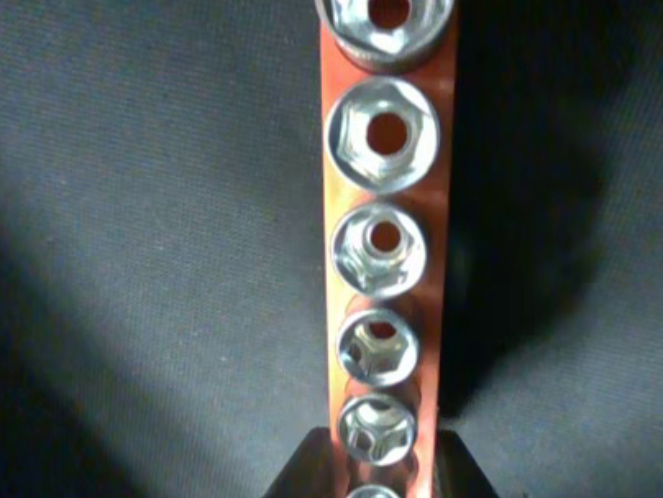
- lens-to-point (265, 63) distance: 8.8 cm
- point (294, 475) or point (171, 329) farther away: Point (171, 329)
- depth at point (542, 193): 8.5 cm
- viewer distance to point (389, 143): 7.0 cm
